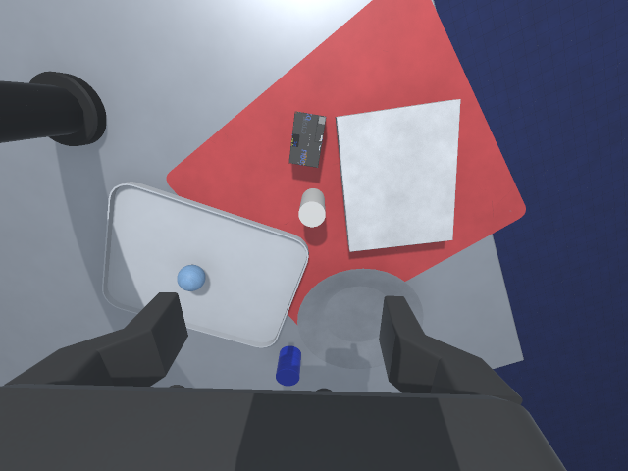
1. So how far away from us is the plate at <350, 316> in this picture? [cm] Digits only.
51.7
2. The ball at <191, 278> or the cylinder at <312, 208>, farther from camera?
ball
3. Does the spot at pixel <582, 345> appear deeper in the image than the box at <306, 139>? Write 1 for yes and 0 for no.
1
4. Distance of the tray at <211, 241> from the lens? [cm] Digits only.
46.5
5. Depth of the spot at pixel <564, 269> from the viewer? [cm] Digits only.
131.1
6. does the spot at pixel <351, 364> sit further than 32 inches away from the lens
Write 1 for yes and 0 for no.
0
